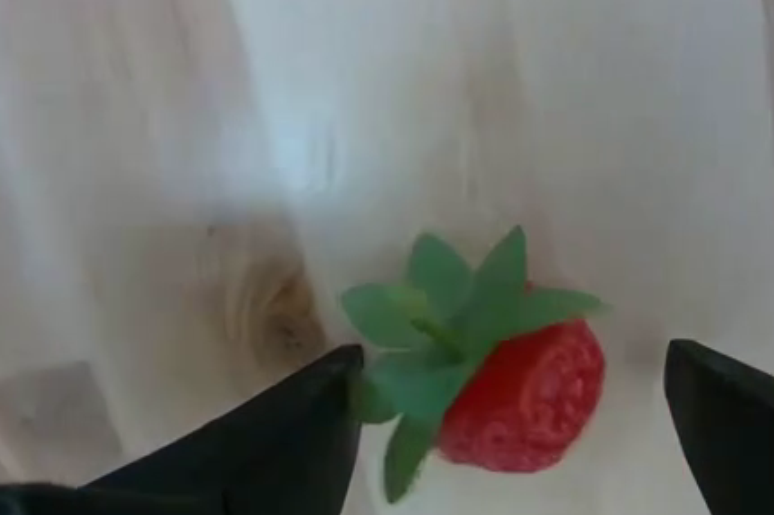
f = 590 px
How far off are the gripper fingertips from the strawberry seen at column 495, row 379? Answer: It measures 8 millimeters.
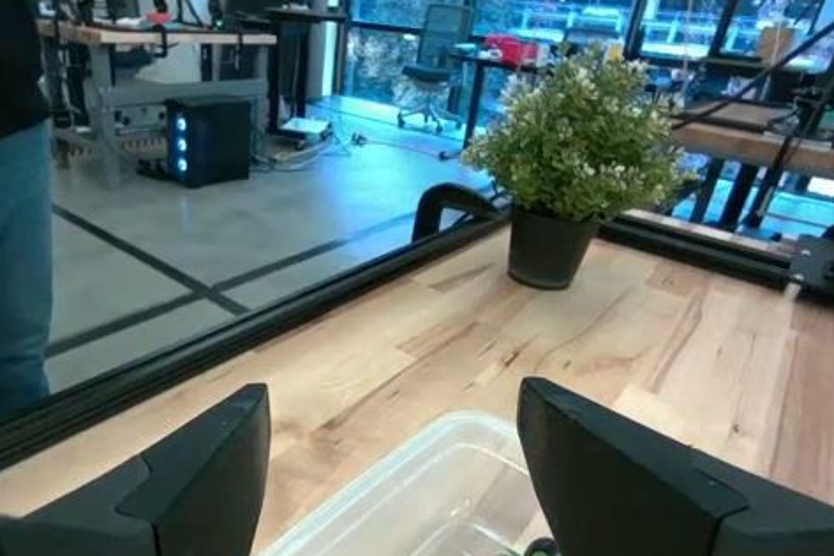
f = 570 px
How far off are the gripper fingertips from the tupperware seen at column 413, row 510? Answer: It measures 184 millimeters.
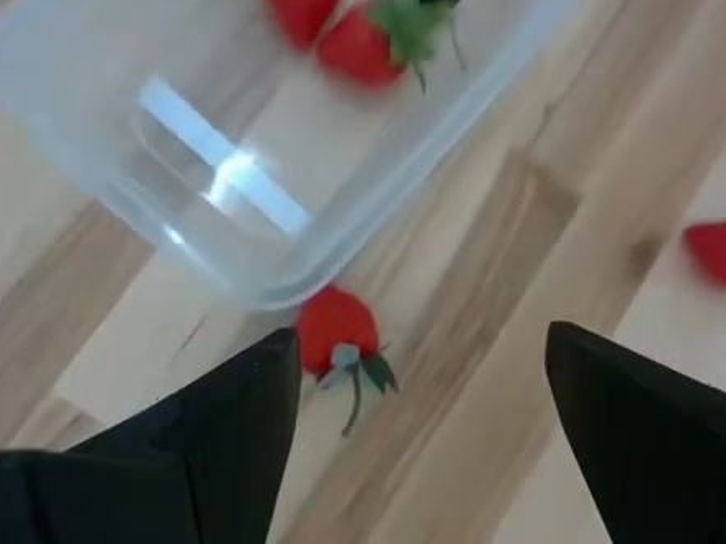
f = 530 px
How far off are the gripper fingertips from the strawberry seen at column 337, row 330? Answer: It measures 83 millimeters.
